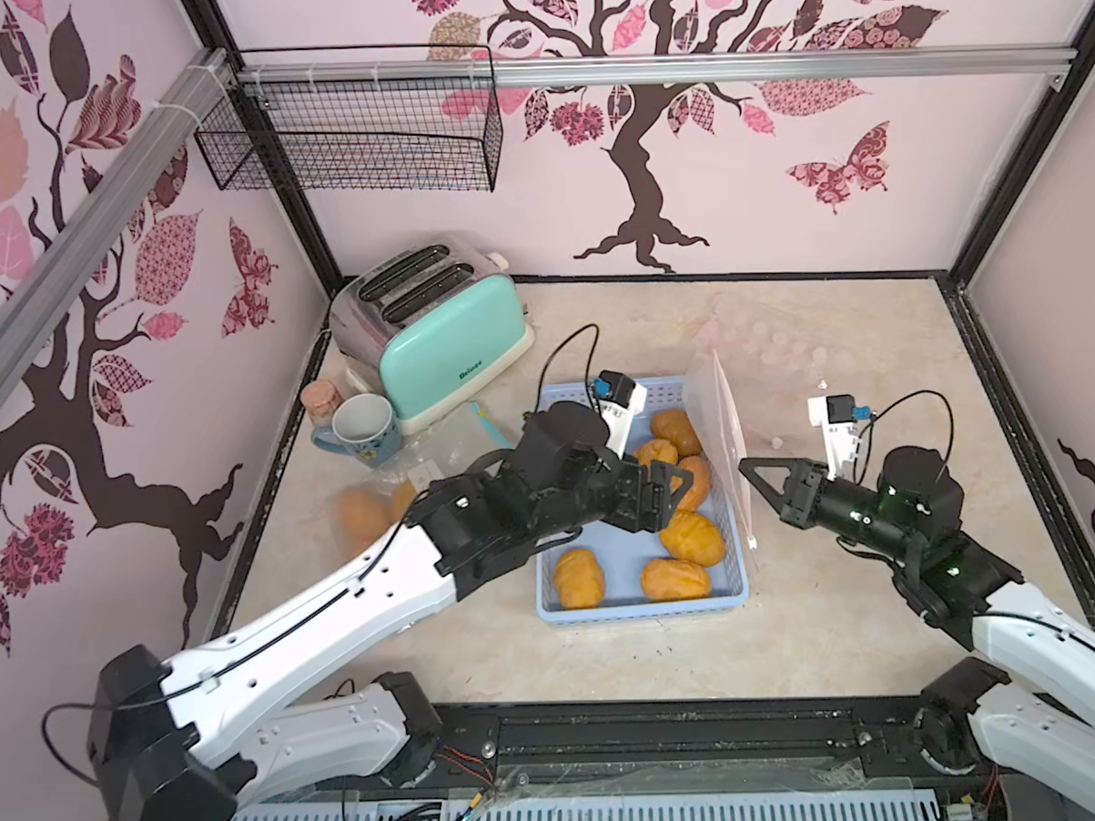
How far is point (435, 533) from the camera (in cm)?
49.9
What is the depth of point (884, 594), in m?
0.866
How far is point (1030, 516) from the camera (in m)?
0.941
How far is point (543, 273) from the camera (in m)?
1.272
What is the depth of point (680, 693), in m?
0.794
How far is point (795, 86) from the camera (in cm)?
100.6
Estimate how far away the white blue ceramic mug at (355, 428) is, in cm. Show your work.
Physical size: about 9.7 cm
Edges: (355, 394), (355, 462)
Apparent size = 462 - 394 = 68 px
Focal length: about 660 px
Depth = focal length * physical size / apparent size = 660 * 9.7 / 68 = 94.1 cm
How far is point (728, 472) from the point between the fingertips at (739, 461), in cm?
1.8
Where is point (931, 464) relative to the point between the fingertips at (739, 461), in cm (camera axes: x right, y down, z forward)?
15.3, -2.4, -14.5
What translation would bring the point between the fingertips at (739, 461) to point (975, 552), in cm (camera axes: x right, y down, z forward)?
19.6, 5.9, -14.1
